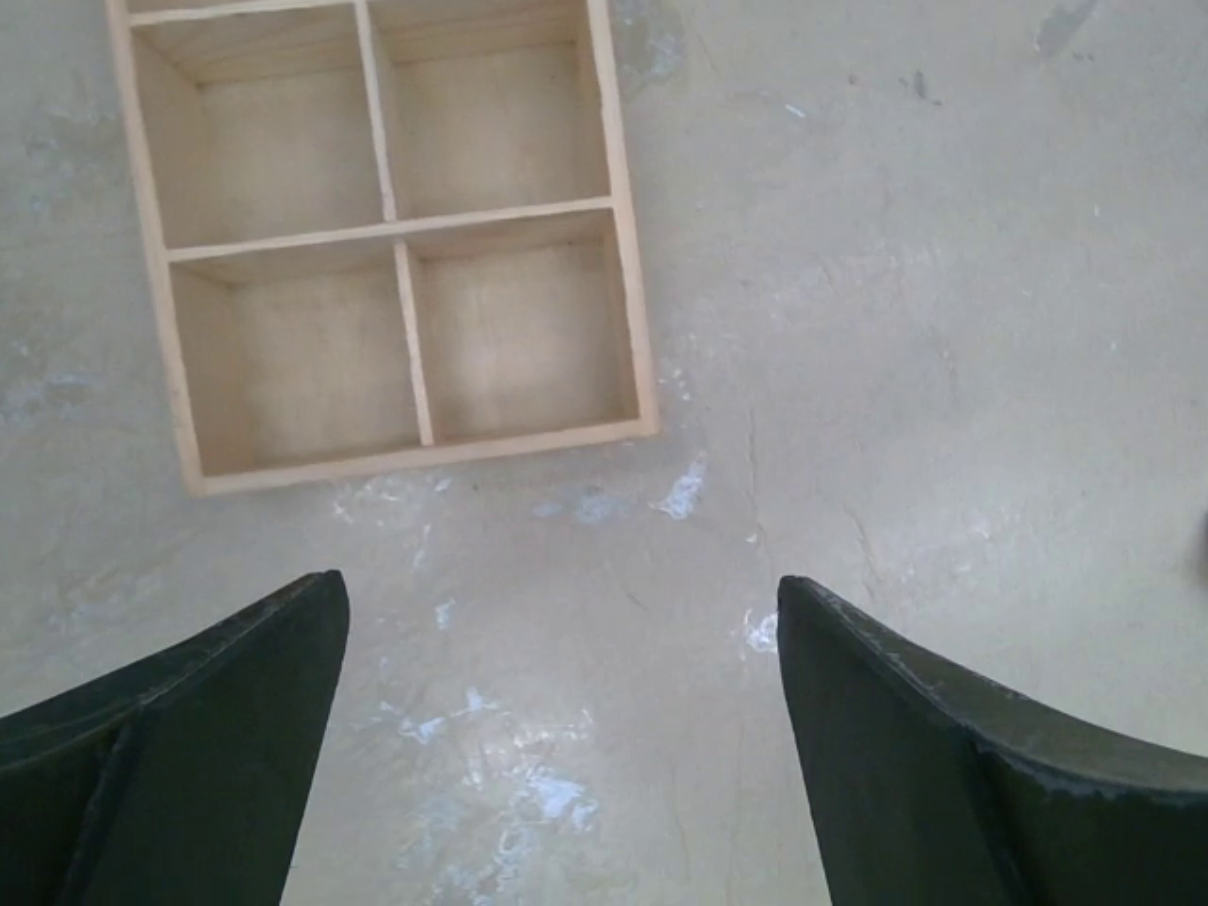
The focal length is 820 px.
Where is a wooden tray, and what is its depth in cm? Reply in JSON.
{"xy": [314, 301], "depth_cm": 31.8}
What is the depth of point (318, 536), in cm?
32.5
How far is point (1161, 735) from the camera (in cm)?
35.7
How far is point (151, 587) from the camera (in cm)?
32.1
